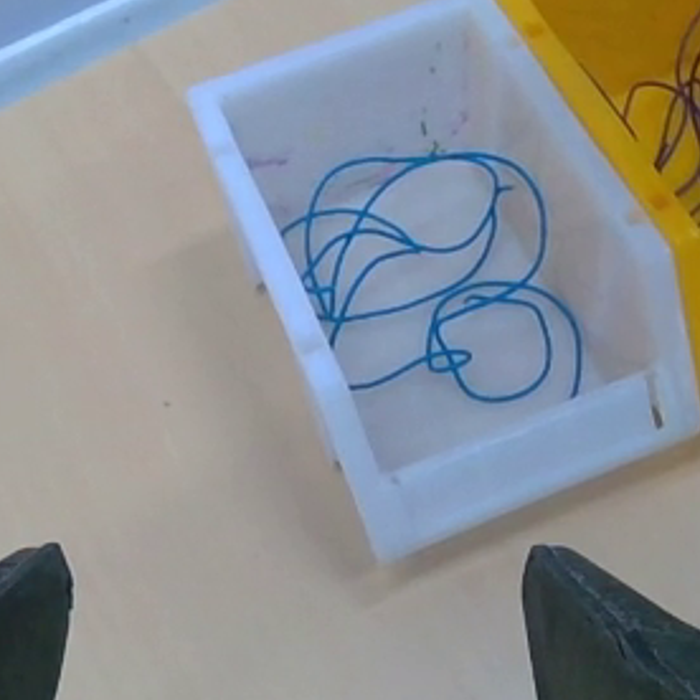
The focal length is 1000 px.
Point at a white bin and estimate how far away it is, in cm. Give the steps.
Pixel: (440, 74)
Endpoints: (366, 28), (554, 491)
Apparent span = sqrt((554 - 366)^2 + (491 - 28)^2) = 500 px
True span: about 18.3 cm
Distance = focal length * true span / apparent span = 1000 * 18.3 / 500 = 36.6 cm
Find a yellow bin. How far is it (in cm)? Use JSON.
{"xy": [604, 11], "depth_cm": 39.0}
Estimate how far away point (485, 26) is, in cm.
35.9
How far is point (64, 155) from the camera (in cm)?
46.1
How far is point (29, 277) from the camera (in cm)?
43.2
